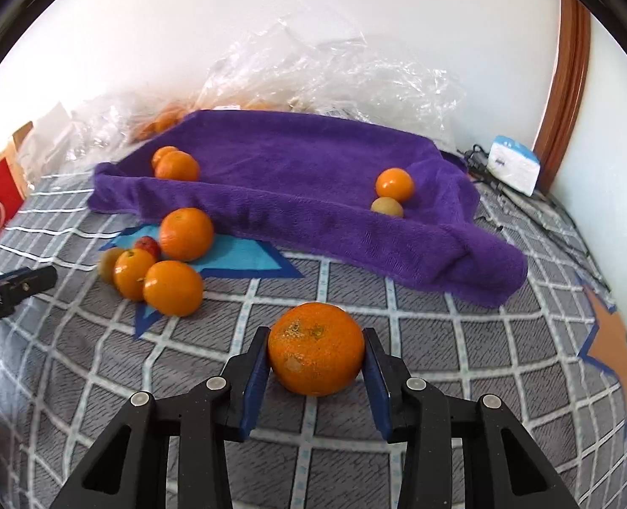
1. How far is it from the purple towel at (293,183) over to pixel (311,373), in inches? Just the number.
7.3
2. Where along the depth axis is the purple towel at (293,183), counting from the camera, in inches? Just the number.
9.3
3. Is pixel (336,387) nearer the camera than pixel (364,64) is? True or false?
true
4. So how far away from us is pixel (180,304) in this picture, in inches? Just the number.
5.0
